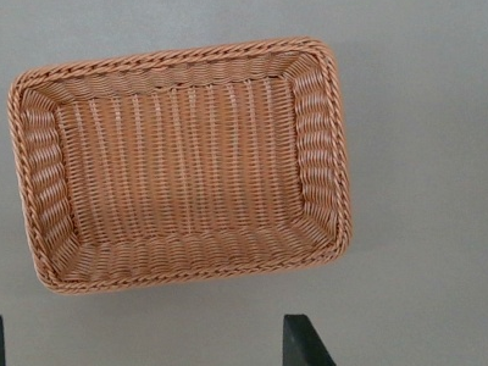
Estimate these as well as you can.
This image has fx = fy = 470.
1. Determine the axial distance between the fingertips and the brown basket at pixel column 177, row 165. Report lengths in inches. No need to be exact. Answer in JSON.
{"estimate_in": 15}
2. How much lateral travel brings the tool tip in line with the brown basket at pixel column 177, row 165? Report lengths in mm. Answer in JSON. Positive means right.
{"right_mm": 13}
